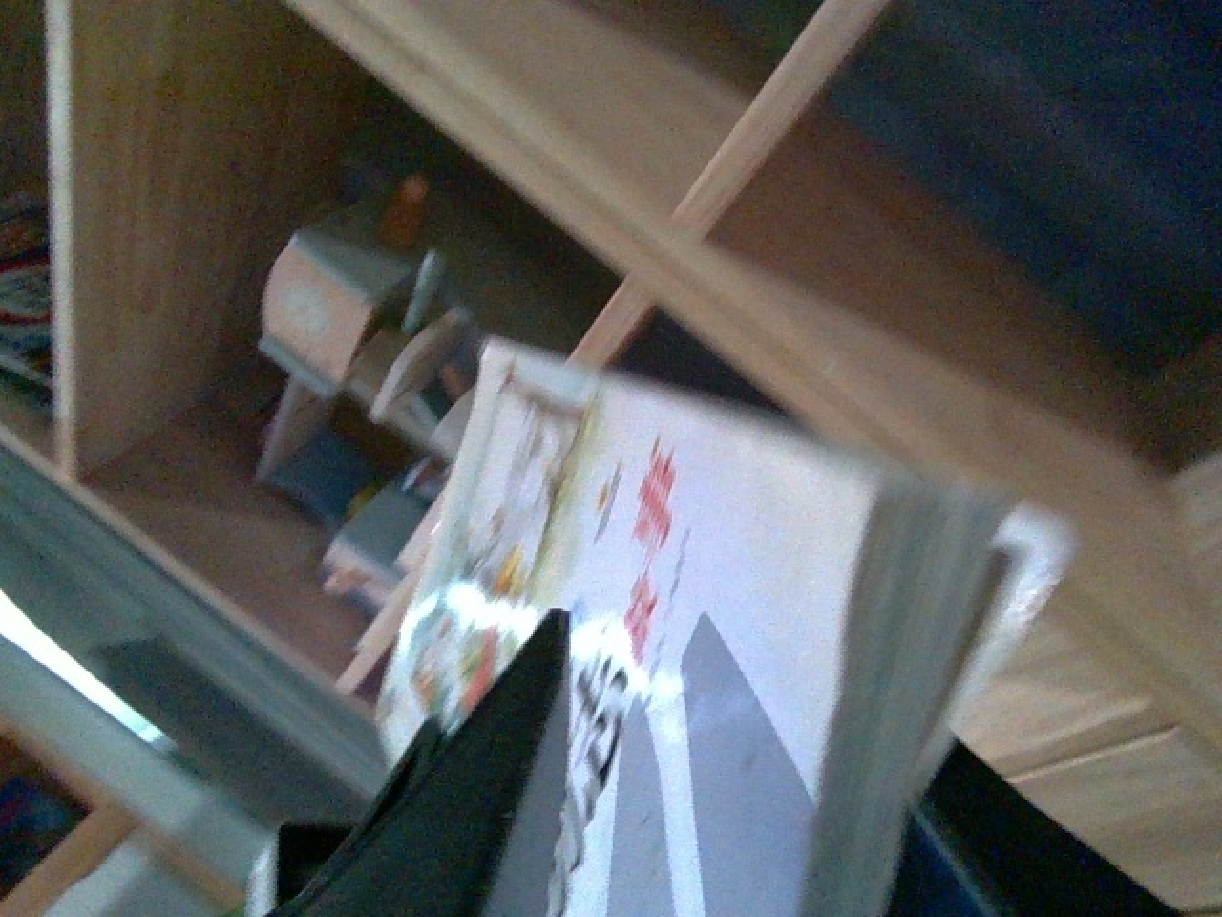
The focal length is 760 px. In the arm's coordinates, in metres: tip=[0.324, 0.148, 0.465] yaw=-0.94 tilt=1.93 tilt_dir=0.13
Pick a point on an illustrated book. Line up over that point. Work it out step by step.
Illustrated book: at (631, 553)
Spot straight below the gripper: (690, 654)
Error right in the picture ≈ 0.006 m, ignoring height (the point only appears left of the landing spot because of the viewpoint)
Error up in the picture ≈ 0.023 m
Picture right, in the arm's axes = (cos(yaw), sin(yaw)) = (cos(-0.94), sin(-0.94)) = (0.590, -0.808)
Picture up, in the arm's axes = (-sin(yaw), cos(yaw)) = (0.808, 0.590)
Move = error right · picture right + error up · picture up = 0.006 · (0.590, -0.808) + 0.023 · (0.808, 0.590) = (0.022, 0.009) m
New position = tip + move = (0.324, 0.148) + (0.022, 0.009) = (0.346, 0.157) m
Length of the move = √(0.022² + 0.009²) = 0.024 m
Lined up before the move (within 0.02 m)? 0.024 ≥ 0.02, so no
